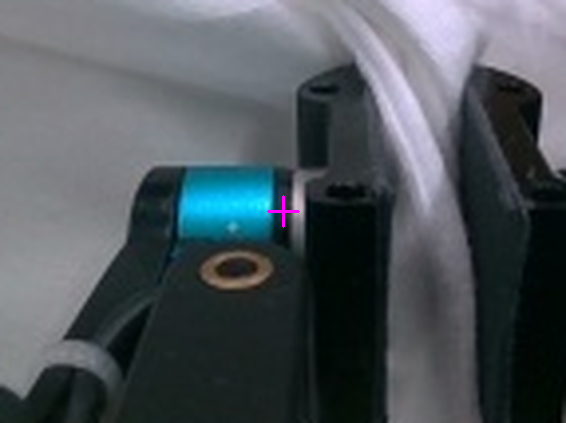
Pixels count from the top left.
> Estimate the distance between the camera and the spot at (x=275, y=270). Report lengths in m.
0.073 m
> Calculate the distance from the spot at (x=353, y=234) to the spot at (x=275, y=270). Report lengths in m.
0.010 m
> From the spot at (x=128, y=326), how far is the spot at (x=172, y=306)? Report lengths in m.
0.008 m
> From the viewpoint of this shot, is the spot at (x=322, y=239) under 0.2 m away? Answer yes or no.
Yes
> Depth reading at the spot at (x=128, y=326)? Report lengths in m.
0.075 m
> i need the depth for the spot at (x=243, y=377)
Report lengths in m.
0.062 m
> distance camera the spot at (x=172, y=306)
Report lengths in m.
0.069 m
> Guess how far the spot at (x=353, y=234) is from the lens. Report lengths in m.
0.079 m
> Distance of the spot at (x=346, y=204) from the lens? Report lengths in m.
0.078 m
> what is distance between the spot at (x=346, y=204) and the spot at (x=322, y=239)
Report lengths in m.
0.004 m
